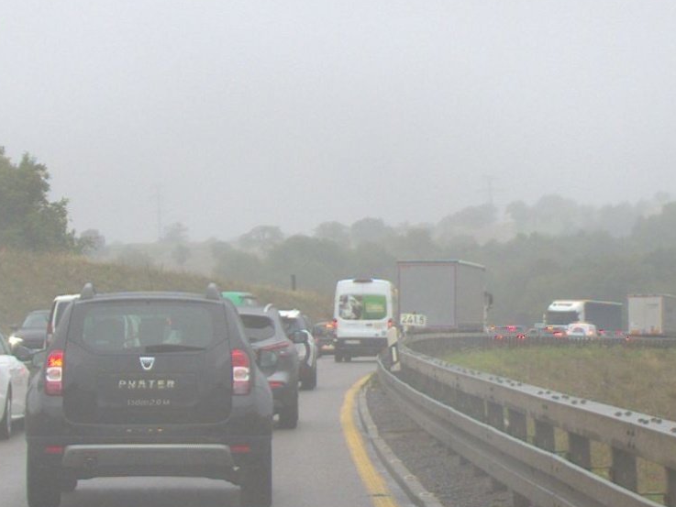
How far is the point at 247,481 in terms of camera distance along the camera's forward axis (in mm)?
22271

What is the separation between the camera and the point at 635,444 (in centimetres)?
1562

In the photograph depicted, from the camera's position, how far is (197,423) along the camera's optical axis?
872 inches

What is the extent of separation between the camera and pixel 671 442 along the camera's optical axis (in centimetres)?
1430

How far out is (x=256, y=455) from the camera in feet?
71.7

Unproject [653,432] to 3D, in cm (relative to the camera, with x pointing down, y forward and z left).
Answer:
(85, 1503, -150)

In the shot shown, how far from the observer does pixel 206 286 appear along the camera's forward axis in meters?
22.0

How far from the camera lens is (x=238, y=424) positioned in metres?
22.1

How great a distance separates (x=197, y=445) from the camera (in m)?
22.0

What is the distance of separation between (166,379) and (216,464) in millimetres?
694

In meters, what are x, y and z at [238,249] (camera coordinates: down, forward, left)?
(-0.03, 22.06, 0.70)

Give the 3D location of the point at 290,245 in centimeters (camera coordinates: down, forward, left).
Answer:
(-6, 2205, 33)

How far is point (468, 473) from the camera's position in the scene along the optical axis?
1052 inches
